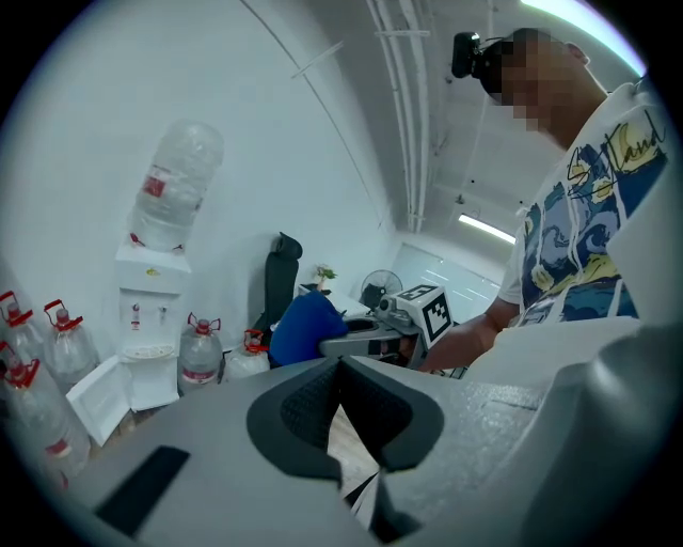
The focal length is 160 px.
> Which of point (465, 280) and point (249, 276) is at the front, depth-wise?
point (249, 276)
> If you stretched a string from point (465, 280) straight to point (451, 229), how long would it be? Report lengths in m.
1.28 meters
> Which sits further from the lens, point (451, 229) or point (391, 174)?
point (451, 229)
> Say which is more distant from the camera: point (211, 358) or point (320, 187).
point (320, 187)
